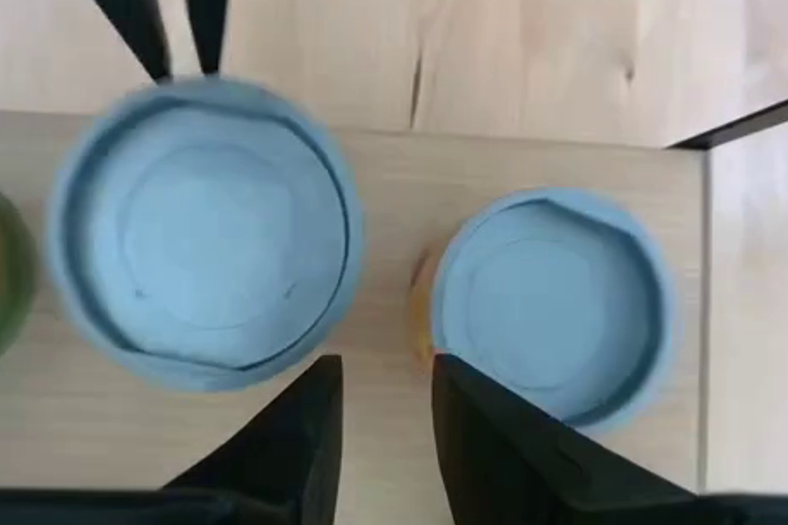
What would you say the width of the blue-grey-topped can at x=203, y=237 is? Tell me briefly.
That'd be about 6.4 centimetres.
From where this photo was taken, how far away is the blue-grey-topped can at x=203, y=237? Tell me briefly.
Looks like 11.9 centimetres.
